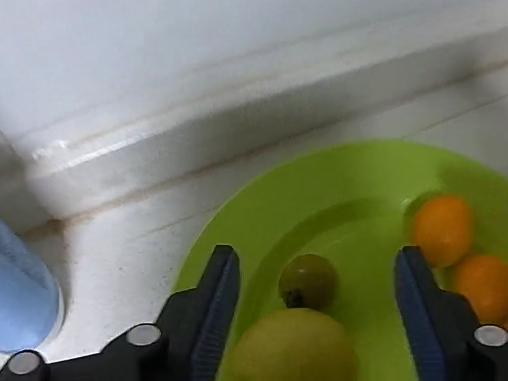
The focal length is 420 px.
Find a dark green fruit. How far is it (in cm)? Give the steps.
Position in the image: (308, 279)
Opposite edges: (280, 279), (338, 283)
Size in pixels = √((338 − 280)² + (283 − 279)²) = 58 px
Actual size ≈ 2.7 cm
Depth = focal length × actual size ÷ size in pixels = 420 × 2.7 ÷ 58 = 19.6 cm
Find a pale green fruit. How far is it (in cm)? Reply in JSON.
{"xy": [293, 362], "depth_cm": 14.1}
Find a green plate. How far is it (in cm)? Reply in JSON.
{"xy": [346, 202], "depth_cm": 23.0}
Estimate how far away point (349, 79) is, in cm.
25.7
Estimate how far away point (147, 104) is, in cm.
21.4
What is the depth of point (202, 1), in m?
0.188
